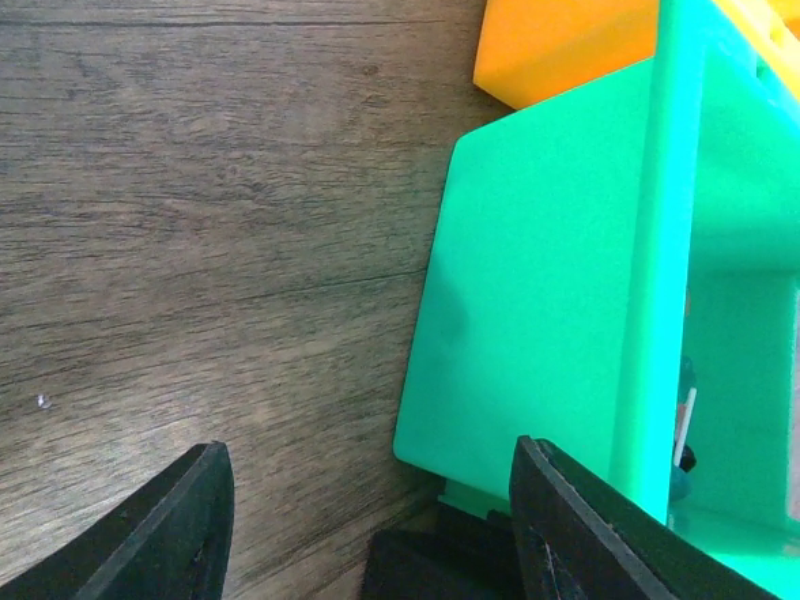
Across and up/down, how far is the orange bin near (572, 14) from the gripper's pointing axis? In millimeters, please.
The alignment correction needed for the orange bin near (572, 14) in the gripper's own frame is 53 millimeters right and 76 millimeters up.

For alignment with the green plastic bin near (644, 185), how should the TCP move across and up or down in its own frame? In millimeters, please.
The sideways and vertical offset from the gripper's axis to the green plastic bin near (644, 185) is 52 millimeters right and 45 millimeters up.

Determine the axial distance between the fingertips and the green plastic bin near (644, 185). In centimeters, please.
Around 2.7 centimeters to go.

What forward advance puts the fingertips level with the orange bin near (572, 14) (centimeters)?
Looks like 8.5 centimeters.

